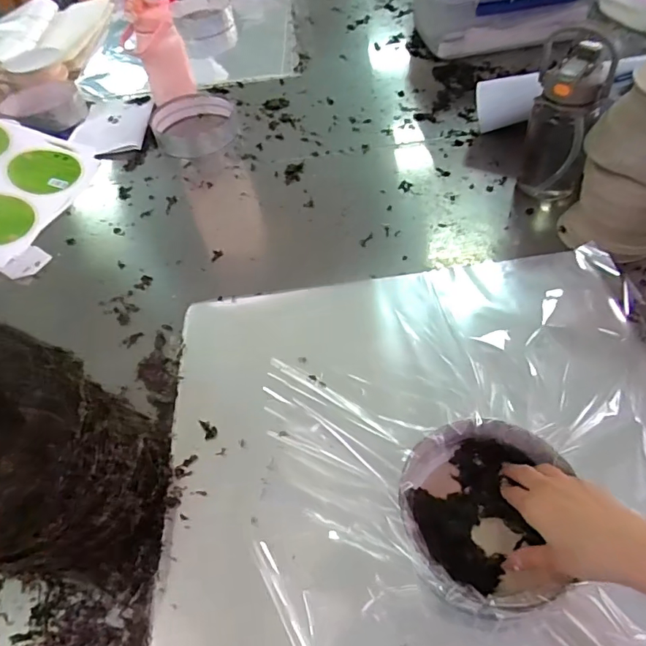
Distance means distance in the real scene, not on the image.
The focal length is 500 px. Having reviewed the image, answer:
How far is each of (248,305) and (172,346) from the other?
0.123 meters

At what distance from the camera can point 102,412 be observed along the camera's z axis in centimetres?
53.2

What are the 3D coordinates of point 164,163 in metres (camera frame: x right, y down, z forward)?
(-0.325, -0.327, 1.023)

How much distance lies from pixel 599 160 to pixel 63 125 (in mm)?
1067

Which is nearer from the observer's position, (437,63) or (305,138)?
(305,138)

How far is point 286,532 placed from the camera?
49.3 cm

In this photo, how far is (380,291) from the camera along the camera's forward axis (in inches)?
28.82

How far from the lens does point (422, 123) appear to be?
3.404 ft

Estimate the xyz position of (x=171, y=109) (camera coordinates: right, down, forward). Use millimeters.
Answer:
(-338, -477, 1115)

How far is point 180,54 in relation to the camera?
108.7 cm

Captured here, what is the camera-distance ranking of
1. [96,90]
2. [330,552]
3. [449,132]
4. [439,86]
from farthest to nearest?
[96,90], [439,86], [449,132], [330,552]

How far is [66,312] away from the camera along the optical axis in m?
0.769

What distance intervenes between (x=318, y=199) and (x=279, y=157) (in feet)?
0.544

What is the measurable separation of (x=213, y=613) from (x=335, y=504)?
0.535 ft

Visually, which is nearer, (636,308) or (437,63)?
(636,308)

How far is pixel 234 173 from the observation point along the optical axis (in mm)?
978

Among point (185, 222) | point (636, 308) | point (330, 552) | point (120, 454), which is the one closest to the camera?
point (330, 552)

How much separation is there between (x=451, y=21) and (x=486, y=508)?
44.08 inches

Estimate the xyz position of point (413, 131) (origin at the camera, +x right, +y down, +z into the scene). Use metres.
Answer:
(0.186, -0.390, 1.020)

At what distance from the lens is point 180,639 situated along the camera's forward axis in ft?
1.588

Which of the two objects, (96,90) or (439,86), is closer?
(439,86)

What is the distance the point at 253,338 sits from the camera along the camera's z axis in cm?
68.0

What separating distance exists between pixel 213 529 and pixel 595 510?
1.222 feet
